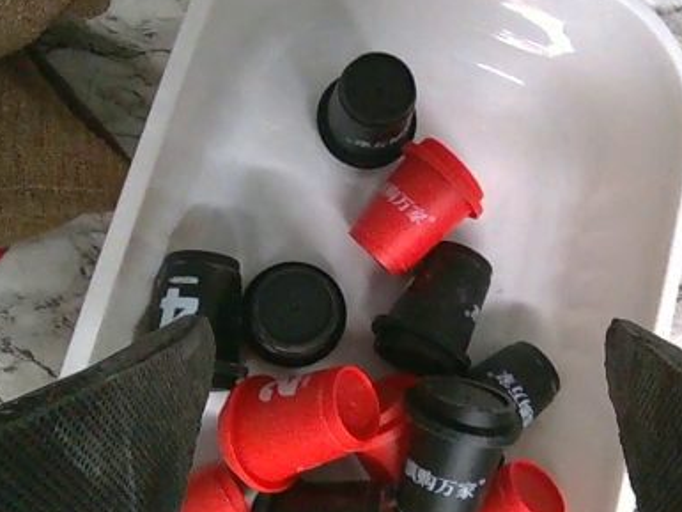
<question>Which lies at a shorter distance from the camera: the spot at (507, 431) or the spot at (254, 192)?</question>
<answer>spot at (507, 431)</answer>
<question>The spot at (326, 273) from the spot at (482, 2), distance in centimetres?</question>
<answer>10.8</answer>
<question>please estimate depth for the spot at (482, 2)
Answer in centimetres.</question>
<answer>23.6</answer>
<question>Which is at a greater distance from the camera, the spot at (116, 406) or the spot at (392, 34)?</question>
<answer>spot at (392, 34)</answer>
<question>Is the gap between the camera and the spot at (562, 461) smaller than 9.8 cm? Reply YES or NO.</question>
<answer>NO</answer>
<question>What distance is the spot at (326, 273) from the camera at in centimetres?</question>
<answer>24.0</answer>
